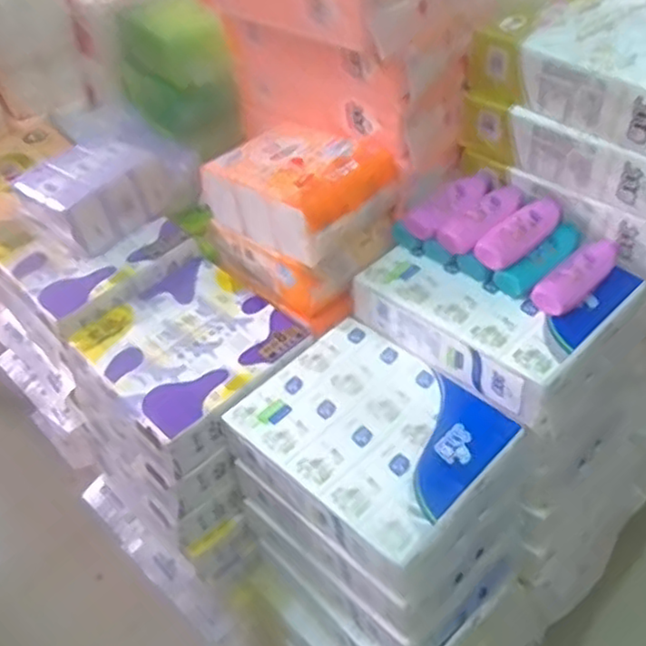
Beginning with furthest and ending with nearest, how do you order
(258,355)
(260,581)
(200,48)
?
(200,48)
(260,581)
(258,355)

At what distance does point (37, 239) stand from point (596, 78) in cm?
90.2

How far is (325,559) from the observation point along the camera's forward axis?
0.955m

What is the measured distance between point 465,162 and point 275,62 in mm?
337

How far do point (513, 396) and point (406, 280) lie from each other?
22.3 cm

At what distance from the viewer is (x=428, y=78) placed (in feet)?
3.295

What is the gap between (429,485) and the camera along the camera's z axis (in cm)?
86.4

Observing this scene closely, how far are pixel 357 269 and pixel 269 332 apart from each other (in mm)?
166

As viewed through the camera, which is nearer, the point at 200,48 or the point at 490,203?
the point at 490,203

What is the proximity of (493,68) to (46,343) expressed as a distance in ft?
2.694

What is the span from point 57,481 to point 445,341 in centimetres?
137.5

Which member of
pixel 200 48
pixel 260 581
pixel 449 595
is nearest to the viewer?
pixel 449 595

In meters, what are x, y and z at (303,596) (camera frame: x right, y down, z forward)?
(-0.031, 0.429, 1.082)

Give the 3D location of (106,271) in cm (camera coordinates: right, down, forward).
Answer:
(-34.8, -8.3, 111.2)

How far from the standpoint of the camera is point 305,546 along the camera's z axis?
98.3 centimetres

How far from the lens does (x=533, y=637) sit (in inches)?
45.92

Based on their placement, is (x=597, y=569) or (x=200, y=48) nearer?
(x=597, y=569)

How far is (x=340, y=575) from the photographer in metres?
0.942

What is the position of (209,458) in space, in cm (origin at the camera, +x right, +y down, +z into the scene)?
(-16.6, 19.8, 100.9)

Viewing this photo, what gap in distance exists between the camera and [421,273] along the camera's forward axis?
1002mm

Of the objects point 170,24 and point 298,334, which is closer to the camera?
point 298,334

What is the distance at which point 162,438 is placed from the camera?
950 millimetres

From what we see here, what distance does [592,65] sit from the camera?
2.917ft
